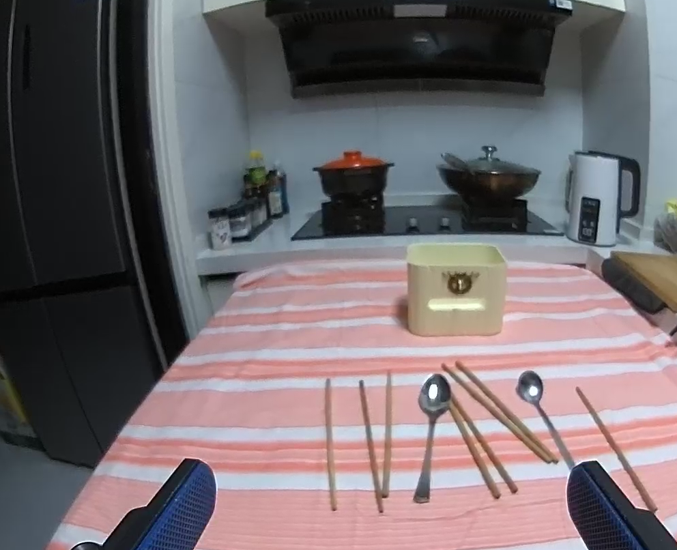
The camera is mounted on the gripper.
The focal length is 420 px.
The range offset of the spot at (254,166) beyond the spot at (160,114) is 0.59 m.
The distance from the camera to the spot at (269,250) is 1.09 m.
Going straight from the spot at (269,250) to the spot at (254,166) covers 0.56 m.
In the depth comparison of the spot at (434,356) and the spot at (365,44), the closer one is the spot at (434,356).
